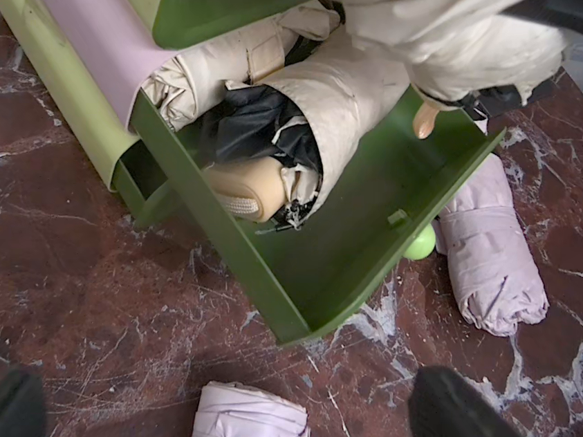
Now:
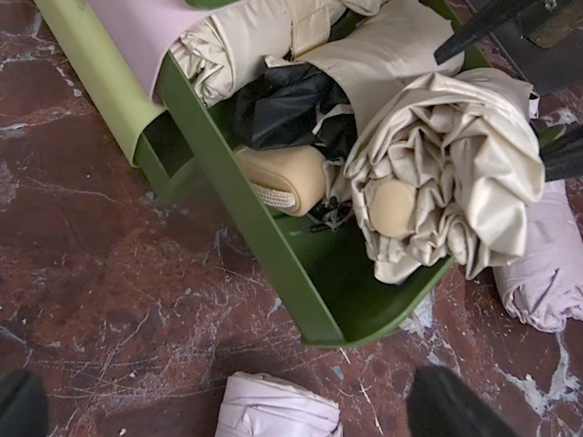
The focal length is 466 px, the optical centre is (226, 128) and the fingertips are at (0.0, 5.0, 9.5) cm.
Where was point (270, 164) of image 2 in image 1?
[233, 176]
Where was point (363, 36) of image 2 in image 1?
[315, 58]
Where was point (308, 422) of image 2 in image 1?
[276, 425]
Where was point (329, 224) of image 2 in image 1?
[292, 222]
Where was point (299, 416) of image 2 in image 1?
[268, 419]
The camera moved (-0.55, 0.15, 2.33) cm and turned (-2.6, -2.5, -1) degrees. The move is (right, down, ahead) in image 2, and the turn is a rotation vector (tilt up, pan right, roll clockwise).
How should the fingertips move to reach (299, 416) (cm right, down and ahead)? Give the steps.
Match in image 1: (268, 419)
Lens distortion: small
With the camera's turn undone = (268, 419) rotated by (2.6, 2.5, 1) degrees = (282, 392)
Parallax in y = 392 - 416 = -24 px
Pixels from centre = 392 - 128 = 264 px
Depth = (focal length * move down - pixels from centre * move ahead) / parallax = (466 * 0.15 - 264 * 2.33) / (-24) = (69.9 - 615.12) / (-24) = -545.22 / (-24) = 22.7 cm
Right of the camera: about 3.6 cm
Down from the camera: about 13.2 cm
Offset = (right, down, depth) - fingertips = (3.6, 13.2, 22.7) - (0.0, 5.0, 9.5) = (3.6, 8.2, 13.2) cm
Between the fingers? no
